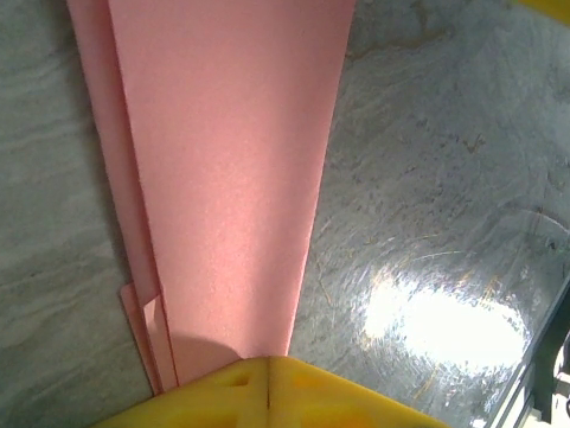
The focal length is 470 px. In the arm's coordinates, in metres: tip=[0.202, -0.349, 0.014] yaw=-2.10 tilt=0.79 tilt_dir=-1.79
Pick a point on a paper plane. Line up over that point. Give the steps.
Paper plane: pixel (229, 138)
Spot straight below the gripper: (256, 379)
Offset right in the image ~ -0.009 m
Offset up in the image ~ 0.049 m
Image right, in the arm's axes = (cos(yaw), sin(yaw)) = (cos(-2.10), sin(-2.10)) = (-0.505, -0.863)
Image up, in the arm's axes = (-sin(yaw), cos(yaw)) = (0.863, -0.505)
Move = offset right * image right + offset up * image up = -0.009 * (-0.505, -0.863) + 0.049 * (0.863, -0.505) = (0.047, -0.017) m
Target = tip + move = (0.202, -0.349) + (0.047, -0.017) = (0.249, -0.366) m
Length of the move = sqrt(0.047**2 + (-0.017)**2) = 0.050 m
Already lined up (within 0.02 m)? 0.050 >= 0.02, so no
